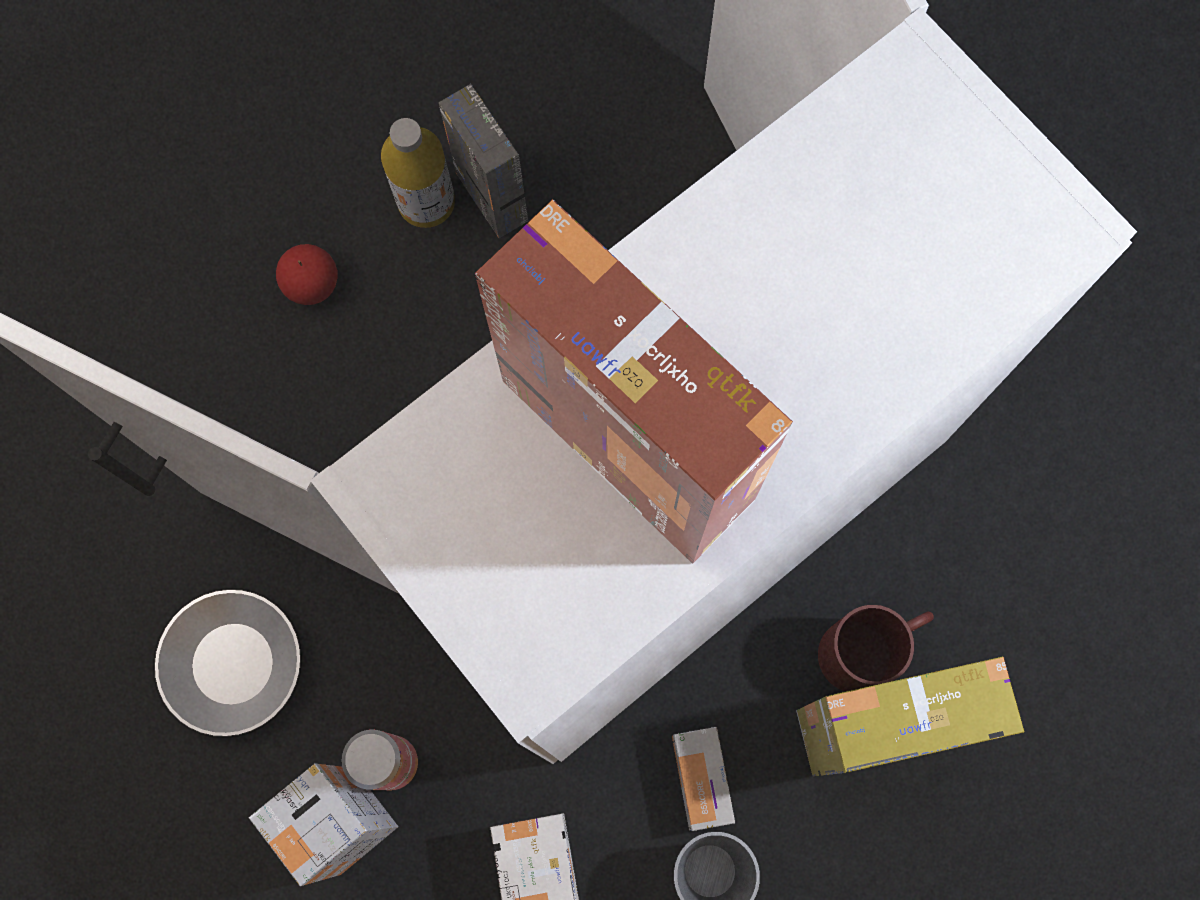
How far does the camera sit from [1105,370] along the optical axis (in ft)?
5.085

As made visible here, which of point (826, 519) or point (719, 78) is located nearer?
point (826, 519)

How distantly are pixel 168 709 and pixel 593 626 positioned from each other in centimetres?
71.0

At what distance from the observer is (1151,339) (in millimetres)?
1557

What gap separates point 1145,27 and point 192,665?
4.039 ft

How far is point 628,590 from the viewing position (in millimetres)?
933

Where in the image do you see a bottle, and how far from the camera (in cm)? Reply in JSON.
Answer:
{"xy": [418, 174], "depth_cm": 147.1}

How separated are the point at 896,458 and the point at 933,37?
320 millimetres

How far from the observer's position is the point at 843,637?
1484 millimetres

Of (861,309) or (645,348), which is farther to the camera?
(861,309)

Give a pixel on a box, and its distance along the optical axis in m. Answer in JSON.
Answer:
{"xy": [322, 824], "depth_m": 1.260}

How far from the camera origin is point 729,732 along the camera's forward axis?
4.814 feet

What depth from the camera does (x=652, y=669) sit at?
1.220m

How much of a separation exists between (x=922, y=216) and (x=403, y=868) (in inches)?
32.59

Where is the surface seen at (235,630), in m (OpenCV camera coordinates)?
(-0.367, 0.182, 1.490)

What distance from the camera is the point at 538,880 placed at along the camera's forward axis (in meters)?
1.367

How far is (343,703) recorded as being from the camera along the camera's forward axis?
1.477 meters

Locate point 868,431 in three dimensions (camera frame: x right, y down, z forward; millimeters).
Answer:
(173, -12, 955)

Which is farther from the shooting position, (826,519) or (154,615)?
(154,615)
